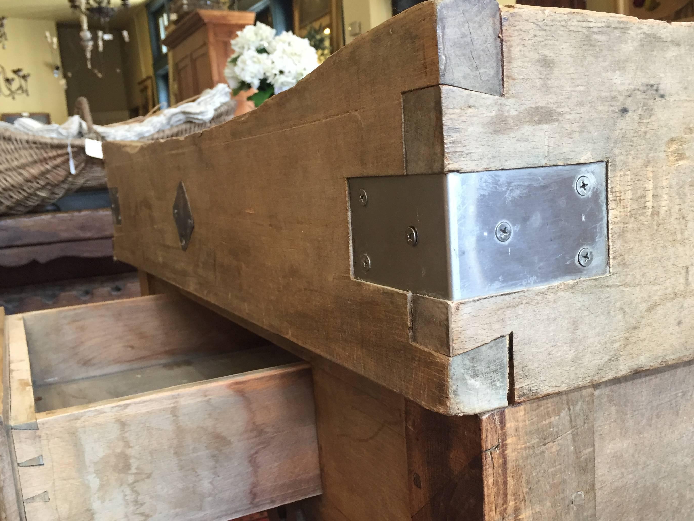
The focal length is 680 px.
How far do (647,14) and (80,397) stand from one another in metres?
3.34

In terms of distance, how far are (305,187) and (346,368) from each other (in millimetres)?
166

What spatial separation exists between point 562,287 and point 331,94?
0.66ft

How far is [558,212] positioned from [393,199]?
10cm

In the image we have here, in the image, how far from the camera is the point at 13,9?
9742 millimetres

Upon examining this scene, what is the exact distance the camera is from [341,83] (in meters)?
0.45

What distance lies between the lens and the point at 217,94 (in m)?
2.17

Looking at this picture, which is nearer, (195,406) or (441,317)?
(441,317)

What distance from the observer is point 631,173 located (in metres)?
0.41

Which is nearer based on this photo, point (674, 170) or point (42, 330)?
point (674, 170)

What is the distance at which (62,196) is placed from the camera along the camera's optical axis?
2142 mm

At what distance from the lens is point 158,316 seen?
43.8 inches

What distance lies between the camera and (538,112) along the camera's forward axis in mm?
377

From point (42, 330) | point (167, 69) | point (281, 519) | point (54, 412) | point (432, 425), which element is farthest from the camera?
point (167, 69)

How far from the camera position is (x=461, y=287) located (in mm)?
363

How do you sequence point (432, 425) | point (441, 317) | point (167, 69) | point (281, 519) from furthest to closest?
point (167, 69) → point (281, 519) → point (432, 425) → point (441, 317)

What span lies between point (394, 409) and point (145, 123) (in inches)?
67.6

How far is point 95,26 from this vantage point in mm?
11415

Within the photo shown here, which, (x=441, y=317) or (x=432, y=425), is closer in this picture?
(x=441, y=317)

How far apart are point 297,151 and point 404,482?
0.27 metres

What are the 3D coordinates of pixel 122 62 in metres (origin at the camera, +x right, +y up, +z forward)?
(-3.70, 3.26, 11.34)

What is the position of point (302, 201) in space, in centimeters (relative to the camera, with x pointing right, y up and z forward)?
(-3, 5, 53)

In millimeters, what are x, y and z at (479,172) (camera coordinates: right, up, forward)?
(71, 47, 360)
